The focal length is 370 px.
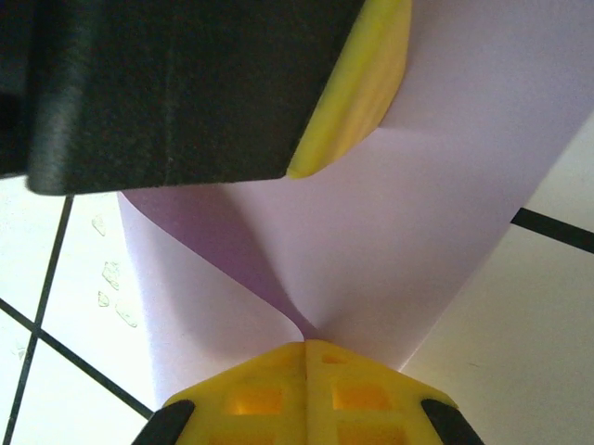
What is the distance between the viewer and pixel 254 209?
0.102m

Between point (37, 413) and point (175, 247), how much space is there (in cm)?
9.5

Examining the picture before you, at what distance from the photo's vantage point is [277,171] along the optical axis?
0.195 feet

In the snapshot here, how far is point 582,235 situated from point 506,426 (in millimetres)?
45

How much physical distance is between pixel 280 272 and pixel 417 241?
36 millimetres

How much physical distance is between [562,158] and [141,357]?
12.8cm

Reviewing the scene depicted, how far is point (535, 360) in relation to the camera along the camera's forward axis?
3.12 inches

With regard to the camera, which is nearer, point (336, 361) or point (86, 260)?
point (336, 361)

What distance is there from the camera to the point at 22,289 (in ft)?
0.457

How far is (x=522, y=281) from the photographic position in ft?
0.261

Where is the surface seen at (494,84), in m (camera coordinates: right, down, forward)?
(0.043, -0.031, 0.079)

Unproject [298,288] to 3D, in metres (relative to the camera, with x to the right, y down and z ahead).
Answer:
(0.000, 0.017, 0.098)

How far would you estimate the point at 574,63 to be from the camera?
2.92 inches

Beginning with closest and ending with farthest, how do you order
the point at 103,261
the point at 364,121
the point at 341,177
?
the point at 364,121 < the point at 341,177 < the point at 103,261

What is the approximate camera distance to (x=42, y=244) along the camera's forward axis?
134 millimetres

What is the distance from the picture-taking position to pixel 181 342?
11.3 centimetres

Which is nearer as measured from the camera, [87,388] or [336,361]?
[336,361]

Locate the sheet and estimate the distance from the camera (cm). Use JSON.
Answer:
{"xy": [418, 205], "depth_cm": 8.6}
